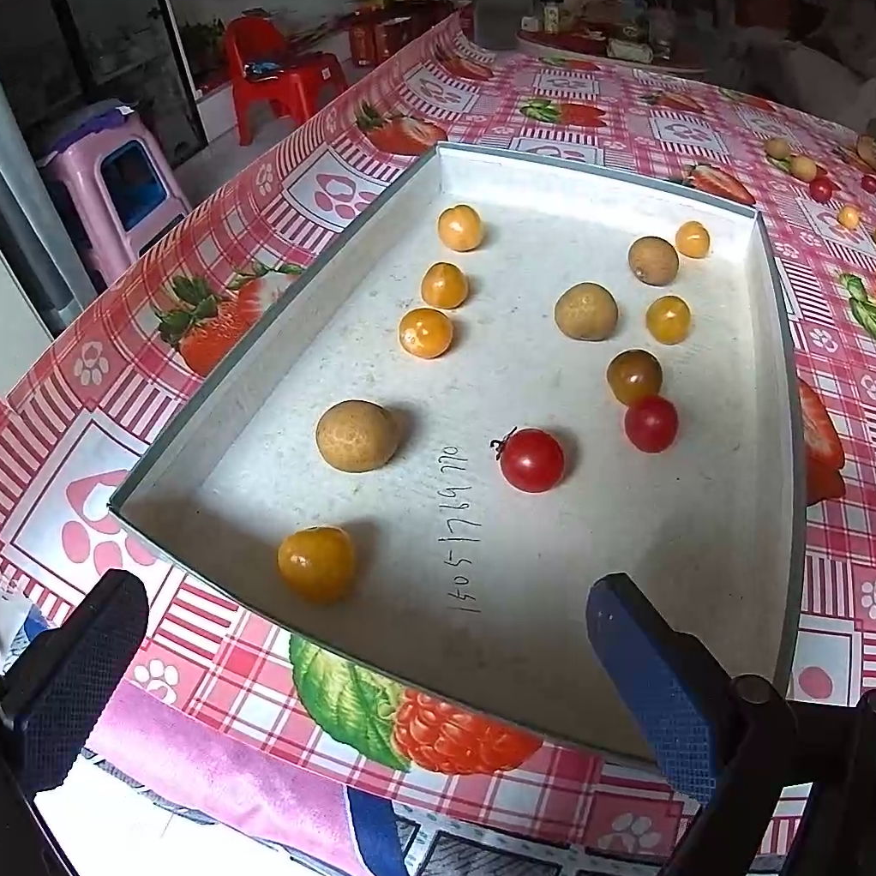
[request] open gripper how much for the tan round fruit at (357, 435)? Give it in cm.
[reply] Close to 2.9 cm.
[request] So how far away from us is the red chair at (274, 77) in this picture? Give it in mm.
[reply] It's about 1665 mm away.
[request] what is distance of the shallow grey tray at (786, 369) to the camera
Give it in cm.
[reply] Approximately 15.9 cm.
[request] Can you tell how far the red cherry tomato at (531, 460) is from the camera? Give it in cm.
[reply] Its depth is about 16.7 cm.
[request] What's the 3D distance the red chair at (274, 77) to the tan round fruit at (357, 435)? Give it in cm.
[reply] It's about 200.6 cm.
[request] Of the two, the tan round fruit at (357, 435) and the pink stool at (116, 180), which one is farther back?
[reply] the pink stool
